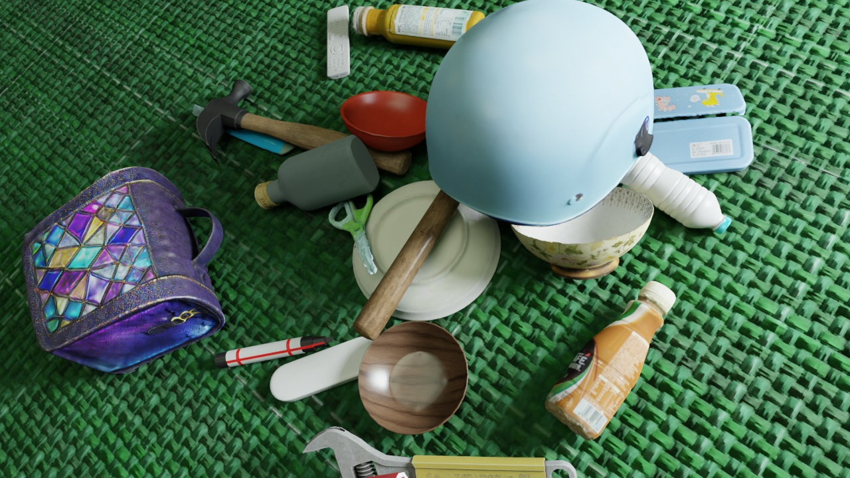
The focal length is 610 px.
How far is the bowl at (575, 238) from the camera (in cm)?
63.8
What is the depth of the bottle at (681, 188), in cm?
65.3
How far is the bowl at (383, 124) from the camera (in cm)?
77.7
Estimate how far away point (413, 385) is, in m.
0.635
